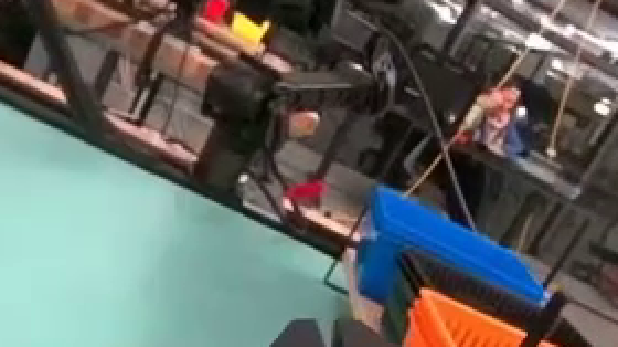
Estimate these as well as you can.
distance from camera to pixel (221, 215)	29.5 in
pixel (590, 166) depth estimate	172.4 in
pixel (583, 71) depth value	168.8 in
